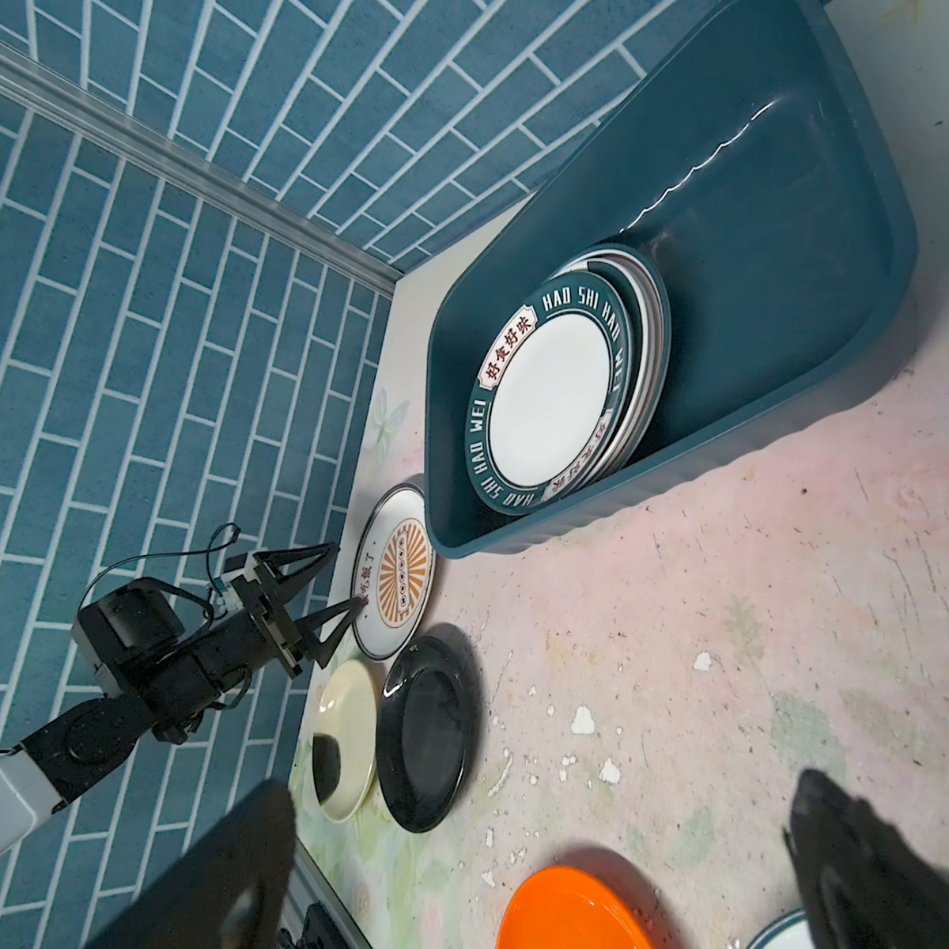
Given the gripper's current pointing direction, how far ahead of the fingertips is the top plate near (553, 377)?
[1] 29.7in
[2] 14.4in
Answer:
2
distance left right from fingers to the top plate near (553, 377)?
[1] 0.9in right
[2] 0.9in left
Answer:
1
